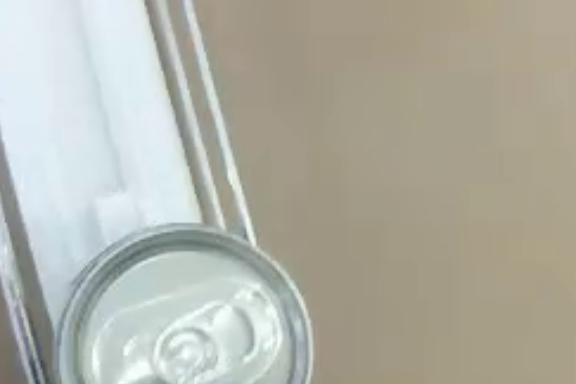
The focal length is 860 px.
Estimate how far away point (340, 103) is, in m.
0.34
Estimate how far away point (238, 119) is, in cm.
33.2
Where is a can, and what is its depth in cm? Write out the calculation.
Position in the image: (181, 328)
Edges: (58, 354), (311, 354)
Span in pixels = 311 - 58 = 253 px
Real span ~ 5.5 cm
Distance = focal length * real span / span in pixels = 860 * 5.5 / 253 = 18.7 cm
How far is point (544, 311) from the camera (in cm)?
35.8
